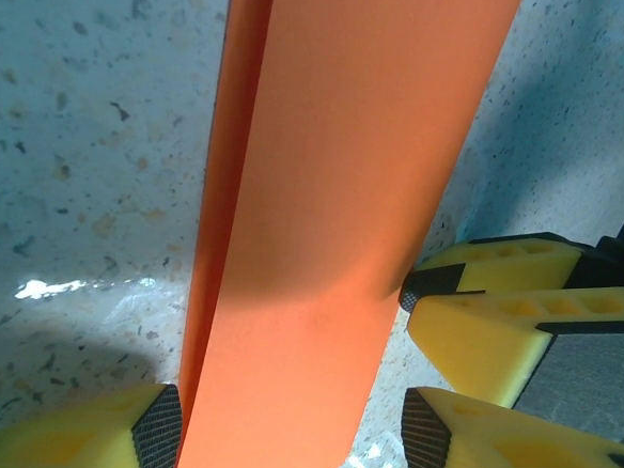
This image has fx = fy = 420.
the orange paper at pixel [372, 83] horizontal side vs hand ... right
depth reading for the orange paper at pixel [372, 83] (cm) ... 9.8
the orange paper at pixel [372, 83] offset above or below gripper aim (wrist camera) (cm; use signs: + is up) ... 6.4
